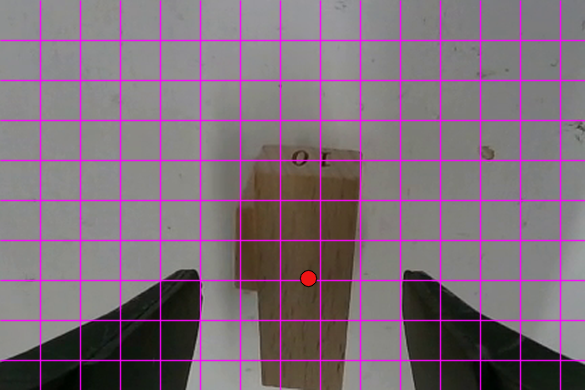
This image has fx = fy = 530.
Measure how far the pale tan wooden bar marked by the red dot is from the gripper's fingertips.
15mm
